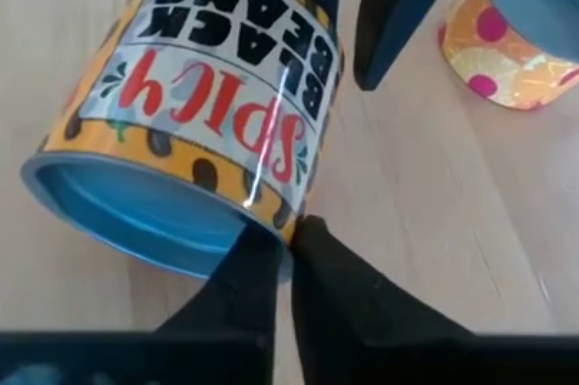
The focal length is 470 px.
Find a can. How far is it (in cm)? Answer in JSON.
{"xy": [172, 162], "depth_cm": 8.2}
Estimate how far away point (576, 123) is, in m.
0.21
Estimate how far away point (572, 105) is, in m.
0.22
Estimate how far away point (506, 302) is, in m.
0.16
